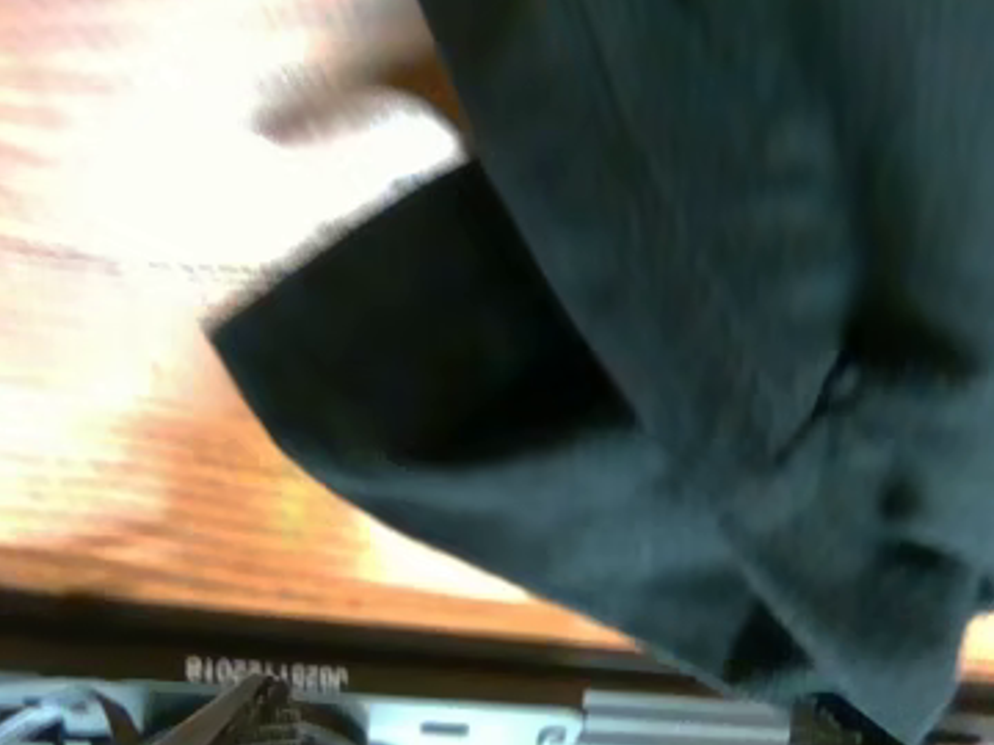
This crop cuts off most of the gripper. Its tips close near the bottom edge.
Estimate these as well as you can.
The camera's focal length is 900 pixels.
1. Operator question: is the dark cloth at (912,280) to the gripper's left in this view?
nope
2. Does the TCP fall short of the dark cloth at (912,280) after 0.067 m along its heading?
yep
3. From the camera's perspective on the wrist, up or down to point at the dark cloth at (912,280)?
Nudge it up.
